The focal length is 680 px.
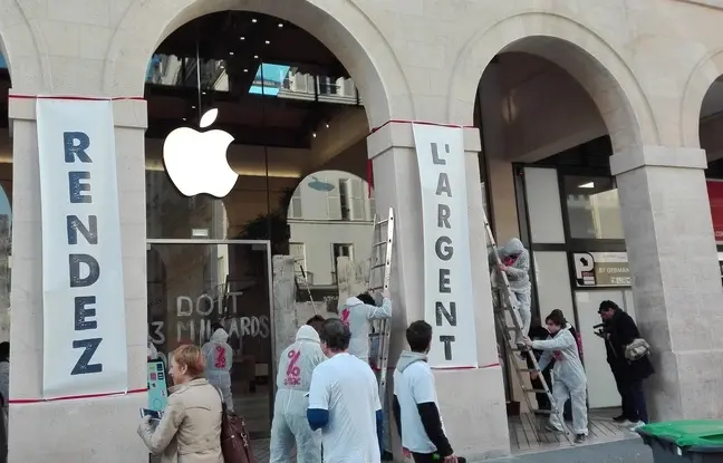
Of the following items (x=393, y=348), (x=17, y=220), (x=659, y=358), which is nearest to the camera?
(x=17, y=220)

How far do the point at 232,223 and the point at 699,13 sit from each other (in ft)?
27.8

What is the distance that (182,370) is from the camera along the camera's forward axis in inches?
168

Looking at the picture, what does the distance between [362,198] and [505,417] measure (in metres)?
5.21

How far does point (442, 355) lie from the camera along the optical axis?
8.18m

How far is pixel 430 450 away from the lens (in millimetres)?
5109

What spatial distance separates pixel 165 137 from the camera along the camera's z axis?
1112 cm

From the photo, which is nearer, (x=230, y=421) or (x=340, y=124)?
(x=230, y=421)

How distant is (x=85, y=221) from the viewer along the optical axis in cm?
682

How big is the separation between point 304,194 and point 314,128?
4.19ft

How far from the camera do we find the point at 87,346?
21.7 feet

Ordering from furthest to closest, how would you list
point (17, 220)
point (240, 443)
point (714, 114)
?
point (714, 114) > point (17, 220) > point (240, 443)

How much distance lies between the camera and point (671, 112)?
10.7 meters

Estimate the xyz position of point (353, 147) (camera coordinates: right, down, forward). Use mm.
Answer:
(-154, -1542, 12539)

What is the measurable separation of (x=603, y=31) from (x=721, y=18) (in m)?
2.76

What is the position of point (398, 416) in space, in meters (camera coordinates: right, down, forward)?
(0.30, 1.50, 5.52)

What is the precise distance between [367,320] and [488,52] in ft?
13.7

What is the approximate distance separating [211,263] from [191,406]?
23.3 feet

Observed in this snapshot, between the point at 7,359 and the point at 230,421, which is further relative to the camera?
the point at 7,359

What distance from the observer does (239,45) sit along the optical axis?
11.6m

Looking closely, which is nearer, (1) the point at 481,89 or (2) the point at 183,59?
(2) the point at 183,59

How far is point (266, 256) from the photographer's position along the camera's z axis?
11.4 m

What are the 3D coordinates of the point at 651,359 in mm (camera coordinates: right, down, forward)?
(4299, 1905, 10102)
